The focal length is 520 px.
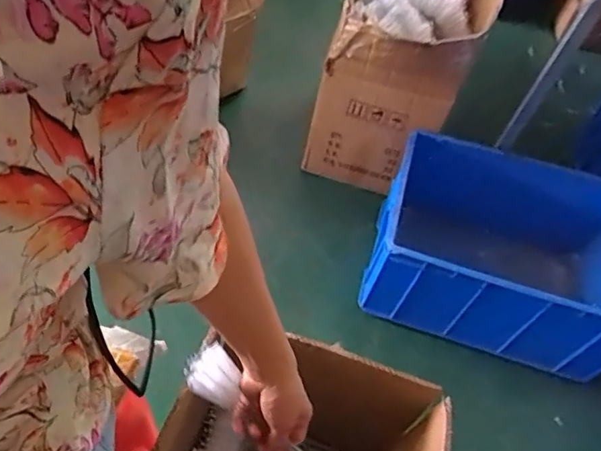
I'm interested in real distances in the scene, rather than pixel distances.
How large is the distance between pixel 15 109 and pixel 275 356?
15.17 inches

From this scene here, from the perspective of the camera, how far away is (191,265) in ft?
1.02

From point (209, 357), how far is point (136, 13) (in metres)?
0.44

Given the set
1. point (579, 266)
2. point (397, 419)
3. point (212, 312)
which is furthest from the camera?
point (579, 266)

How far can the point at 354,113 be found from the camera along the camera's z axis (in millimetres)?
1374

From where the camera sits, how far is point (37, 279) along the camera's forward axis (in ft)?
0.58

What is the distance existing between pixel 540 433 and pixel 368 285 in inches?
18.34

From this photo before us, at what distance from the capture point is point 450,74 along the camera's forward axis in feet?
4.13

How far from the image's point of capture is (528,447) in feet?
3.76

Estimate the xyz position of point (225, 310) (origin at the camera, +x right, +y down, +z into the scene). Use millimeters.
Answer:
(-71, 79, 471)

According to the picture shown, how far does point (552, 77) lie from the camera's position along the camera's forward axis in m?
1.27

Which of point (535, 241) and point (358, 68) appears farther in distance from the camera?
point (535, 241)

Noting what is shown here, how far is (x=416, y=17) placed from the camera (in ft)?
4.42

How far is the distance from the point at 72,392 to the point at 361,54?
108.8 cm

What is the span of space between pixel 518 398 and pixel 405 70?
759mm

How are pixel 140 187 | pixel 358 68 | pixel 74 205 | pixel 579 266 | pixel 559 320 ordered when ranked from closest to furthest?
1. pixel 74 205
2. pixel 140 187
3. pixel 559 320
4. pixel 358 68
5. pixel 579 266

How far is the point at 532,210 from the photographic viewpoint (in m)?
1.55

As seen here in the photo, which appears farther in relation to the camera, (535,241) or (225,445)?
(535,241)

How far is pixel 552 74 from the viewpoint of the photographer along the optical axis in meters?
1.26

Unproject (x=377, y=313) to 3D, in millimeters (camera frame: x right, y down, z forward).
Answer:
(166, 205, 1209)

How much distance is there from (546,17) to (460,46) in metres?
1.23

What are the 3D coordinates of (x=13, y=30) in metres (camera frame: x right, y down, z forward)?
(-0.077, -0.052, 0.134)

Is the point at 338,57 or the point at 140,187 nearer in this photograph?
the point at 140,187
